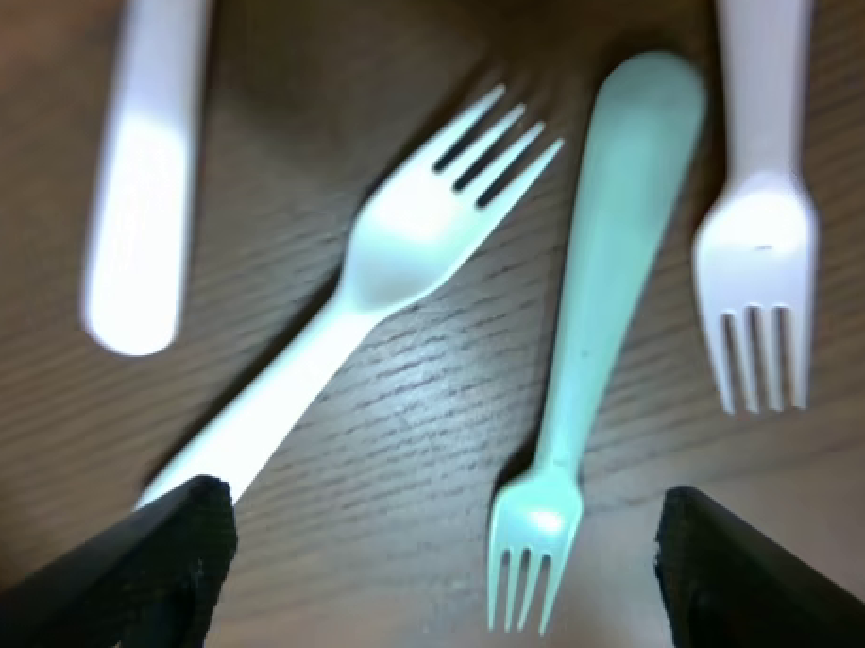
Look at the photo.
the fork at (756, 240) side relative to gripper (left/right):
Right
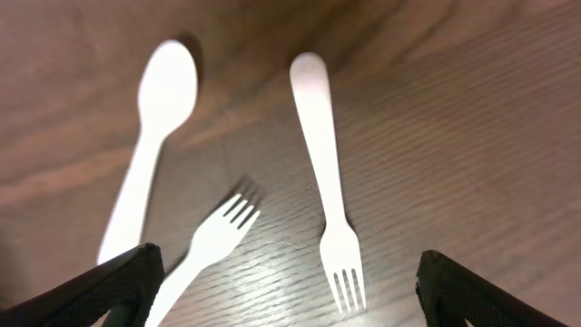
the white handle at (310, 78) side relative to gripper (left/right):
Right
